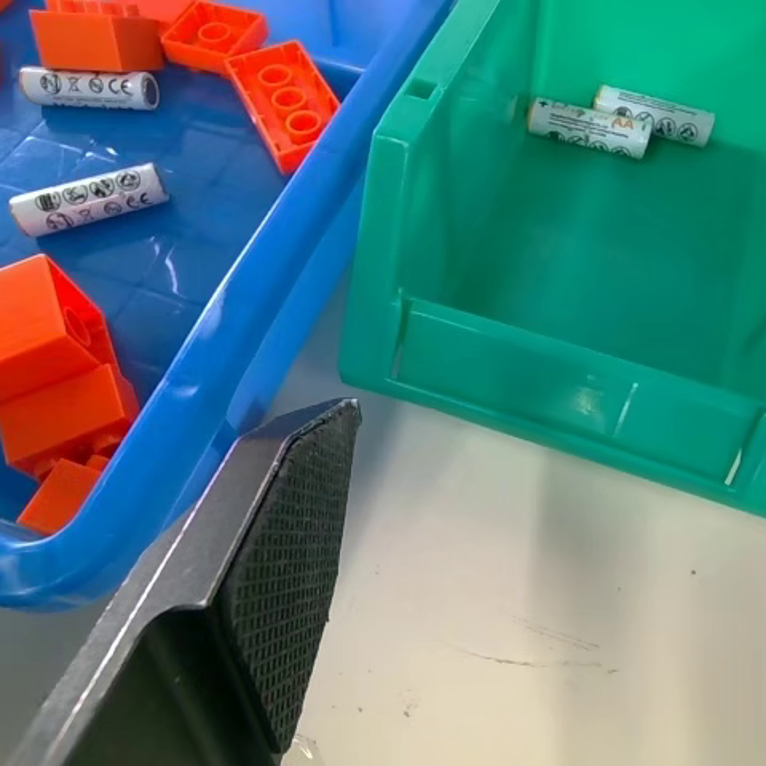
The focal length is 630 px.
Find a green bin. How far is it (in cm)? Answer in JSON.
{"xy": [589, 264], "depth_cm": 22.8}
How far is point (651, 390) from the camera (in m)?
0.165
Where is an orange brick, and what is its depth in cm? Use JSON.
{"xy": [40, 331], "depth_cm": 16.1}
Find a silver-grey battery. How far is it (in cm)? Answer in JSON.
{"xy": [47, 86], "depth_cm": 23.7}
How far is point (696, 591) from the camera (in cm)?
16.8
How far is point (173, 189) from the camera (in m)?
0.227
